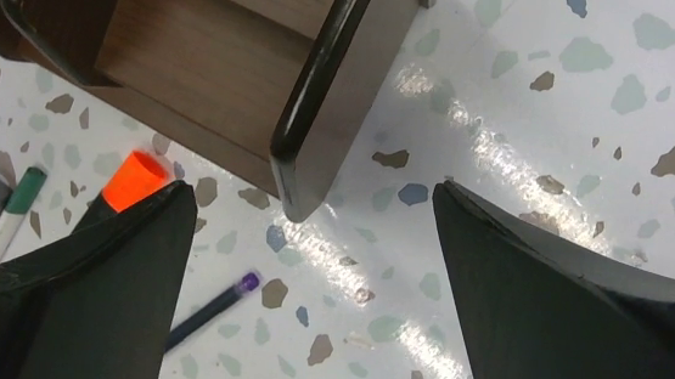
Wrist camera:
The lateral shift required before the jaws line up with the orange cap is 99 mm left.
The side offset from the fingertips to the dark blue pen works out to 53 mm left.
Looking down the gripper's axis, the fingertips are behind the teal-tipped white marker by 78 mm.
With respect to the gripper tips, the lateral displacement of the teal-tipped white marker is 185 mm left.
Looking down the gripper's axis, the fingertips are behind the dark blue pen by 19 mm.
